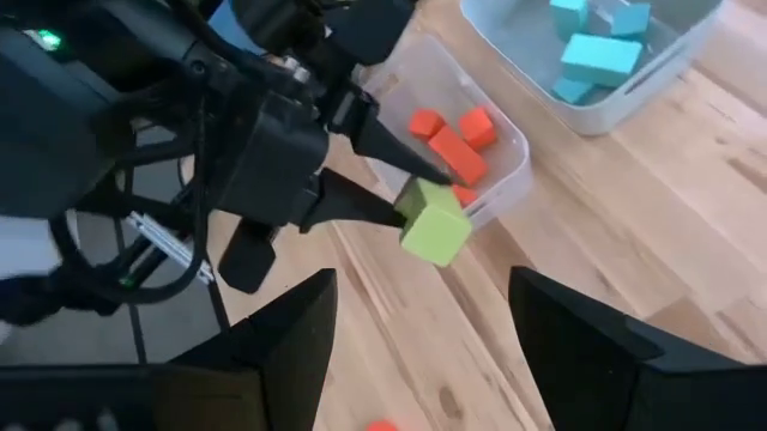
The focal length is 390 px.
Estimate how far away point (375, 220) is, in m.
0.249
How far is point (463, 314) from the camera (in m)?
0.412
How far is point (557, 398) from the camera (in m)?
0.082
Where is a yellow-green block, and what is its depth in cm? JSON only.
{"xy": [438, 228], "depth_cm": 20.7}
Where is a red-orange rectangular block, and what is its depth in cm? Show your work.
Pixel: (461, 157)
Endpoints: (437, 134), (480, 177)
Size in the image = √((480 - 437)² + (177 - 134)²) = 61 px
Physical size ≈ 6.7 cm
Distance = focal length · physical size / size in the image = 390 · 6.7 / 61 = 42.8 cm
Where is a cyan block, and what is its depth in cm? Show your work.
Pixel: (601, 59)
Endpoints: (563, 55), (635, 66)
Size in the image = √((635 - 563)² + (66 - 55)²) = 73 px
Physical size ≈ 6.3 cm
Distance = focal length · physical size / size in the image = 390 · 6.3 / 73 = 33.7 cm
